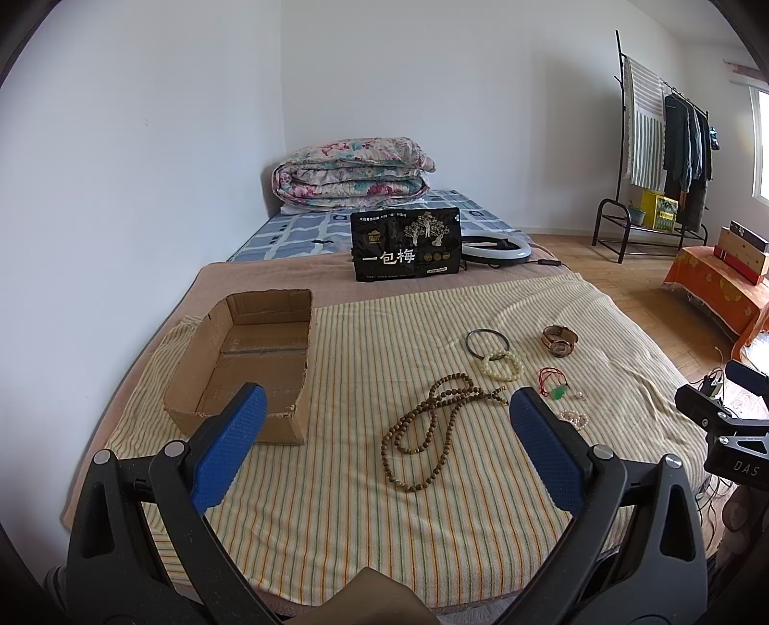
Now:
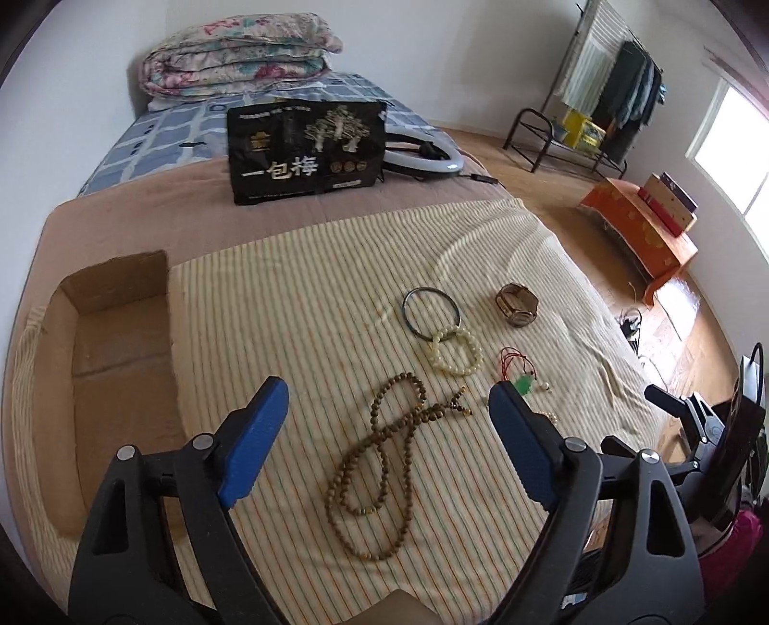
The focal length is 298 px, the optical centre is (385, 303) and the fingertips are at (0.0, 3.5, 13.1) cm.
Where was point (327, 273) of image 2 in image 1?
[416, 319]
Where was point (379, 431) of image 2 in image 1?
[434, 401]
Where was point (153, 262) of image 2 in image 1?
[300, 297]
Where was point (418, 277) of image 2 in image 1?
[481, 324]
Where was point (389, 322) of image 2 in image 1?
[455, 347]
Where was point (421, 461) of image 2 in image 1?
[461, 427]
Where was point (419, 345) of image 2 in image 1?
[474, 361]
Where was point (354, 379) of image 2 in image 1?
[424, 374]
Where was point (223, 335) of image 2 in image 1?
[340, 345]
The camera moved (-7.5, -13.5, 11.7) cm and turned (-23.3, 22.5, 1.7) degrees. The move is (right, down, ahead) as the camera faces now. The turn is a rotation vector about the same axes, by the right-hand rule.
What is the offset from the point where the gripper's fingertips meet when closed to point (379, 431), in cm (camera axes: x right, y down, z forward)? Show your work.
In image 1: (434, 401)
Lens distortion: small
Without the rotation = (434, 401) rotated by (23.3, -22.5, -1.7) degrees = (315, 276)
Shift in y = 276 − 431 = -155 px
Pixels from centre = 276 − 303 = -27 px
Depth = (focal length × move down − pixels from centre × move ahead) ÷ shift = (298 × (-13.5) − (-27) × 11.7) ÷ (-155) = (-4023 − (-315.9)) ÷ (-155) = -3707.1 ÷ (-155) = 23.9 cm
Right of the camera ≈ -0.5 cm
Down from the camera ≈ 11.1 cm
From the fingertips = (right, down, depth) − fingertips = (-0.5, 11.1, 23.9) − (0.0, 3.5, 13.1) = (-0.5, 7.6, 10.8) cm
Between the fingers? no
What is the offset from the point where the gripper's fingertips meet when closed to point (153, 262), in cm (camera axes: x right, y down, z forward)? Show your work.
In image 1: (300, 297)
Lens distortion: too large to triangulate
Estimated depth ≈ 23.0 cm
Right of the camera ≈ -23.5 cm
Down from the camera ≈ -4.1 cm
From the fingertips = (right, down, depth) − fingertips = (-23.5, -4.1, 23.0) − (0.0, 3.5, 13.1) = (-23.5, -7.6, 9.9) cm
Between the fingers? no
